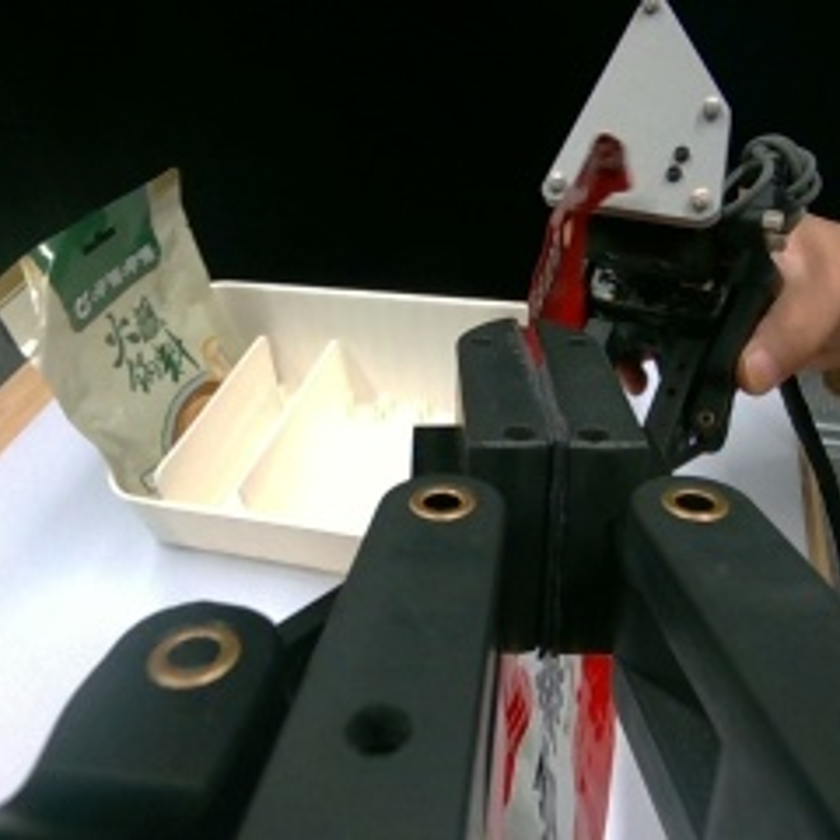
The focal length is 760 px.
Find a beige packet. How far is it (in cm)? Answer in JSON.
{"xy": [110, 306], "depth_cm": 39.4}
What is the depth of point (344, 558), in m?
0.39
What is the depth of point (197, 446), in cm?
41.6
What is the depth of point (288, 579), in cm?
41.1
